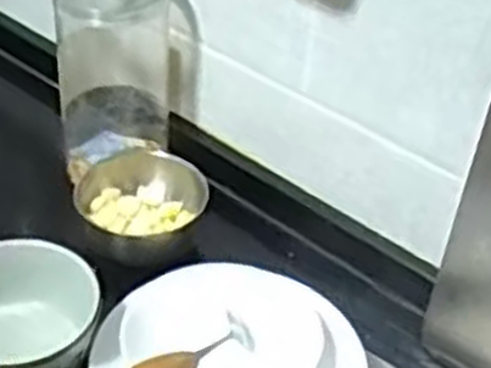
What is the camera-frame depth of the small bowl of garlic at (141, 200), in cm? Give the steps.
Edges: (72, 198), (210, 198)
True span parallel to the image plane ≈ 11.6 cm
Span in the image = 210 - 72 = 138 px
Focal length ≈ 960 px
Depth = focal length × true span / span in the image = 960 × 11.6 / 138 = 80.7 cm
